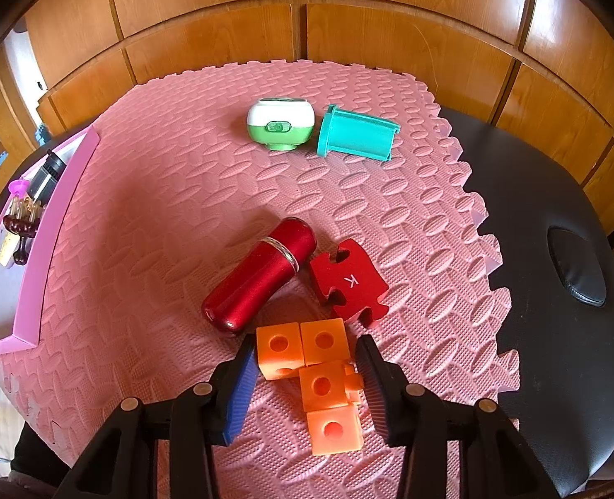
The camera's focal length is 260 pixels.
Comparing how far the red cylinder located at 260,280 and the pink foam mat located at 169,199 are from the camera, the nearer is the red cylinder.
Between the spot at pixel 410,279 and the teal holder located at 357,133, the object deeper in the scene is the teal holder located at 357,133.
The direct distance between the teal holder located at 357,133 and the red cylinder located at 260,280 works out to 13 cm.
Of the spot at pixel 171,260 and the spot at pixel 404,424, the camera is closer to the spot at pixel 404,424.
The distance from the camera to the spot at pixel 383,470 is 8 cm.
The spot at pixel 229,267 sits 15 cm from the camera.
Looking through the camera, the spot at pixel 392,397 is about 7 cm away.
In camera coordinates, the spot at pixel 301,235 has a depth of 13 cm.
